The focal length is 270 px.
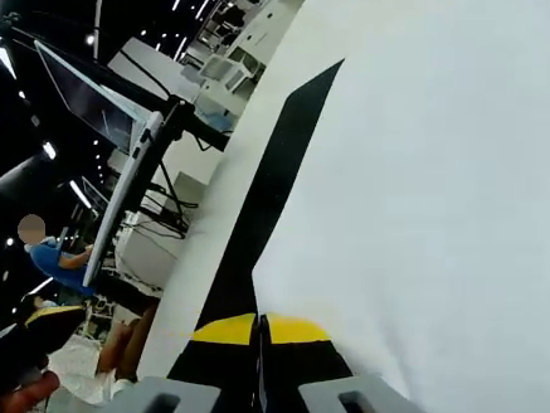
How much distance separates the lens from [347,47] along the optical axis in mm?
248

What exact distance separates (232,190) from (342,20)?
286mm

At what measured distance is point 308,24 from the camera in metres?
0.448

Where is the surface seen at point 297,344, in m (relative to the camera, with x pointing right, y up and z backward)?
(0.009, -0.048, -0.085)

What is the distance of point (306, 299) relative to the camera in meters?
0.136

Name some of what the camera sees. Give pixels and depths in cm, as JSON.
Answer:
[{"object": "page", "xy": [446, 170], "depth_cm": 9.8}]

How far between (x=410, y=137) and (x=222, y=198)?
259 millimetres

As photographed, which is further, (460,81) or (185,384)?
(460,81)

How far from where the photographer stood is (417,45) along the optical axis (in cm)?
14.7

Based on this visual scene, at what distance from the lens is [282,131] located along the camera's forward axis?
28.1 cm

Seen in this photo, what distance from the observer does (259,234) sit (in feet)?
0.700

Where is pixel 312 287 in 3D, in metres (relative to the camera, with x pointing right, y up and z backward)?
(0.021, -0.043, -0.137)

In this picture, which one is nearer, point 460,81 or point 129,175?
point 460,81

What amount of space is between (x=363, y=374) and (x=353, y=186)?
0.328ft

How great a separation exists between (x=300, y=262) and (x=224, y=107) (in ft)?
12.320

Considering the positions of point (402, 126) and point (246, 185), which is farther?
point (246, 185)

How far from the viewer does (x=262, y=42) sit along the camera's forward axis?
7.385ft

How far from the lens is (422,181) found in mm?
108
